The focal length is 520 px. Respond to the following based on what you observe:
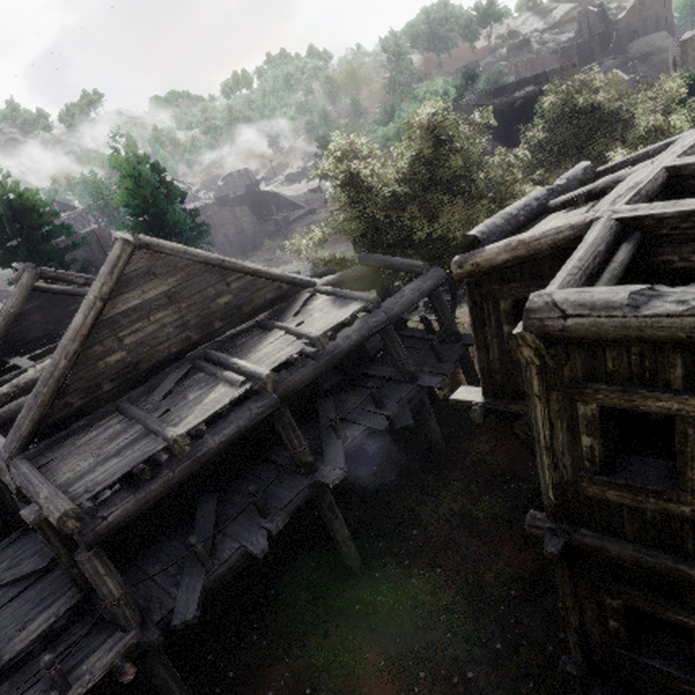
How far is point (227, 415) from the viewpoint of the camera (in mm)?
10997

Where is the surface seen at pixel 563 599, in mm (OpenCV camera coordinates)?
(2913, 3398, 6883)

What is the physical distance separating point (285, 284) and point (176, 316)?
3.29m

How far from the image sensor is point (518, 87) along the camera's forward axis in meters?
35.6

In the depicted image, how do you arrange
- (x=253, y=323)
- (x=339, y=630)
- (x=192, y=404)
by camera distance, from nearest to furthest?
(x=192, y=404) < (x=339, y=630) < (x=253, y=323)

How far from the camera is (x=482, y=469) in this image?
48.3 ft

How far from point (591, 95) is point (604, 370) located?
741 inches

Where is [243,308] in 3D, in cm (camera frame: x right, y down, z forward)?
(-274, -102, 1382)

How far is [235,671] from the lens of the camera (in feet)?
38.2

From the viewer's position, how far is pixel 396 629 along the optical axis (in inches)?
459

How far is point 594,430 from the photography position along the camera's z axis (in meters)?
5.40

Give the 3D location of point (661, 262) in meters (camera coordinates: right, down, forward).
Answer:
(3.78, -1.02, 6.19)

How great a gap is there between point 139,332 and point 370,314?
5707 mm

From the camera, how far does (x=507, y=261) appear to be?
7849 mm

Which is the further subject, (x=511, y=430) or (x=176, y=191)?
(x=176, y=191)

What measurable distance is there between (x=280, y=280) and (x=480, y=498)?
26.4ft

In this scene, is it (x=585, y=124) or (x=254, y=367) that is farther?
(x=585, y=124)

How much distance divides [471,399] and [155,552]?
762 cm

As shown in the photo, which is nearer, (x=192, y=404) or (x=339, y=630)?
(x=192, y=404)

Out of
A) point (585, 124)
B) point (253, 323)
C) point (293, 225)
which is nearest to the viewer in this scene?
point (253, 323)

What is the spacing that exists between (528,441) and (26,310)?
21.9 metres

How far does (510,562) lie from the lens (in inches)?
488

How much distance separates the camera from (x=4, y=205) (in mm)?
32453
